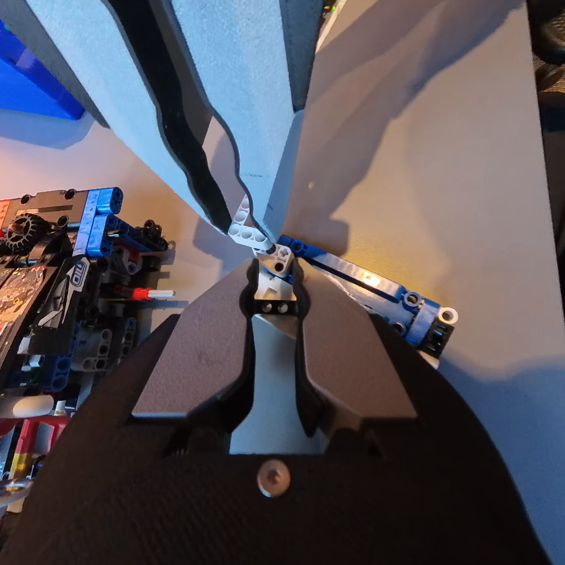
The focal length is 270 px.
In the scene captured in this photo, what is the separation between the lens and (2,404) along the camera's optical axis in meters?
0.103

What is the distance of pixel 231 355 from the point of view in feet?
0.258

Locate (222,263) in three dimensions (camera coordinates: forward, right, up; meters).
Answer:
(0.171, -0.038, 0.012)

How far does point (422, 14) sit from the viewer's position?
18.9 centimetres

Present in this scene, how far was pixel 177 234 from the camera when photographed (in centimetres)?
18.4

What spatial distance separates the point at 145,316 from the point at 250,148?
130mm

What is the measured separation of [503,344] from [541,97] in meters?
0.268

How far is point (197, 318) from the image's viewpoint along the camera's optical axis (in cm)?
9.2

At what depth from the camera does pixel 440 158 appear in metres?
0.159

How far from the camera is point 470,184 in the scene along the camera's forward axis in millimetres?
151

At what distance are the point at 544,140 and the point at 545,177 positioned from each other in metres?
0.141

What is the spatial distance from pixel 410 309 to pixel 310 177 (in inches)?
3.91

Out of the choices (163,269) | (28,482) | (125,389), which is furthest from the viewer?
(163,269)

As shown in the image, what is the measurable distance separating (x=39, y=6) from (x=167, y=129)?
0.125 ft

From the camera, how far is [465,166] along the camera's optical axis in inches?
6.09

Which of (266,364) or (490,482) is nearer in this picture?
(490,482)

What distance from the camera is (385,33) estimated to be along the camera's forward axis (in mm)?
192

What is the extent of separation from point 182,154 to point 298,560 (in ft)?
0.384

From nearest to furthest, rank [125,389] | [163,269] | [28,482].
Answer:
1. [125,389]
2. [28,482]
3. [163,269]

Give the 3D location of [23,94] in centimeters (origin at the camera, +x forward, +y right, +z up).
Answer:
(21.7, -20.9, 15.1)

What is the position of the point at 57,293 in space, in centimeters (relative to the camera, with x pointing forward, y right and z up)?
(11.6, -9.7, -0.5)

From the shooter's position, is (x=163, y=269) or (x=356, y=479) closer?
(x=356, y=479)
